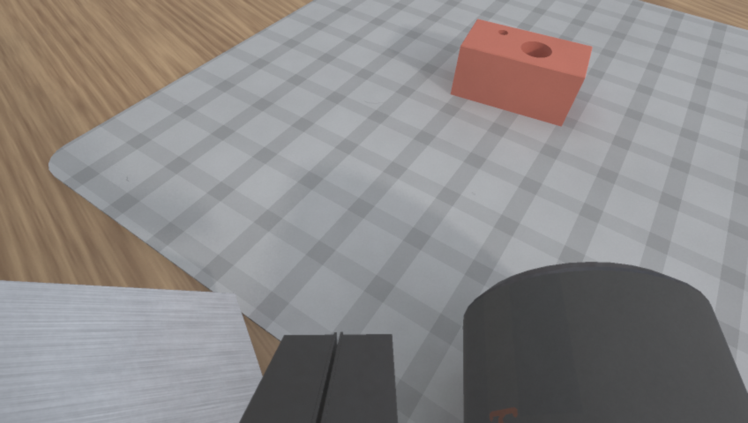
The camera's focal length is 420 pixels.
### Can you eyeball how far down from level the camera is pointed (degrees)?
~51 degrees

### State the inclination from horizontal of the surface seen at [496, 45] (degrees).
~0 degrees

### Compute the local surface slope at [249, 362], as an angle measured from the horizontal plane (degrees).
~45 degrees

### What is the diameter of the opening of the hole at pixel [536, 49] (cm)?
~1.7 centimeters

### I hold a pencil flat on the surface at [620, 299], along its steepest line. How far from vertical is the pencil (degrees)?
~81 degrees

